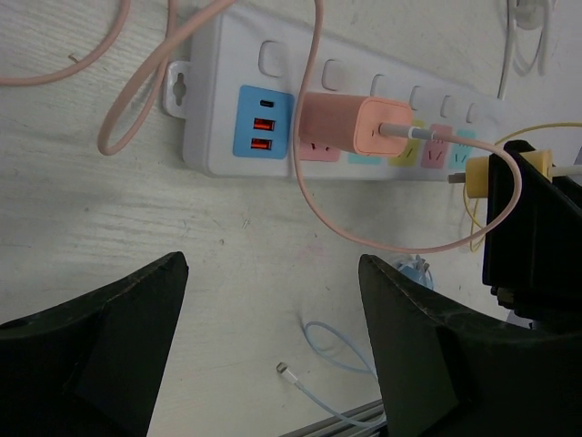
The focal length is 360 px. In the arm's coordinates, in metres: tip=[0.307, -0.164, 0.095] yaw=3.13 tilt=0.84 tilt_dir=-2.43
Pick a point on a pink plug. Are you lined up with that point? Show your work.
Pink plug: at (344, 122)
Where the gripper would land if lowered straight down: (189, 213)
Error right in the picture: about 0.050 m
Error up in the picture: about 0.053 m
Picture right, in the arm's axes = (cos(yaw), sin(yaw)) = (cos(3.13), sin(3.13)) = (-1.000, 0.012)
Picture up, in the arm's axes = (-sin(yaw), cos(yaw)) = (-0.012, -1.000)
Move = error right * picture right + error up * picture up = 0.050 * (-1.000, 0.012) + 0.053 * (-0.012, -1.000) = (-0.051, -0.052) m
Target = tip + move = (0.307, -0.164) + (-0.051, -0.052) = (0.256, -0.216) m
Distance to move = sqrt((-0.051)^2 + (-0.052)^2) = 0.073 m
Lined up (within 0.02 m)? 0.073 >= 0.02, so no
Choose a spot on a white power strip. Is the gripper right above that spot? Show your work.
White power strip: at (243, 76)
Where the gripper would land if lowered straight down: (189, 213)
Error right in the picture: about 0.018 m
Error up in the picture: about 0.072 m
Picture right, in the arm's axes = (cos(yaw), sin(yaw)) = (cos(3.13), sin(3.13)) = (-1.000, 0.012)
Picture up, in the arm's axes = (-sin(yaw), cos(yaw)) = (-0.012, -1.000)
Move = error right * picture right + error up * picture up = 0.018 * (-1.000, 0.012) + 0.072 * (-0.012, -1.000) = (-0.019, -0.072) m
Target = tip + move = (0.307, -0.164) + (-0.019, -0.072) = (0.288, -0.236) m
Distance to move = sqrt((-0.019)^2 + (-0.072)^2) = 0.074 m
Lined up (within 0.02 m)? 0.074 >= 0.02, so no
